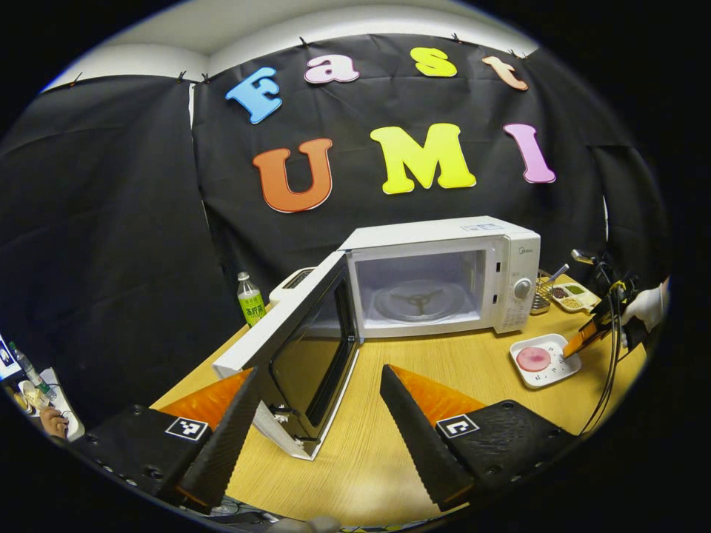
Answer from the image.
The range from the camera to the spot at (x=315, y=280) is 30 cm.
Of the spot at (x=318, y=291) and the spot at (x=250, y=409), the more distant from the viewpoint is the spot at (x=318, y=291).
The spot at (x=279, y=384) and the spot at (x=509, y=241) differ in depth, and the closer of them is the spot at (x=279, y=384).
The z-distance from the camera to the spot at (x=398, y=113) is 69 cm.
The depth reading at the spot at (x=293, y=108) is 69 cm.
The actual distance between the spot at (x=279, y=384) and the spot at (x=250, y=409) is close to 8 cm.
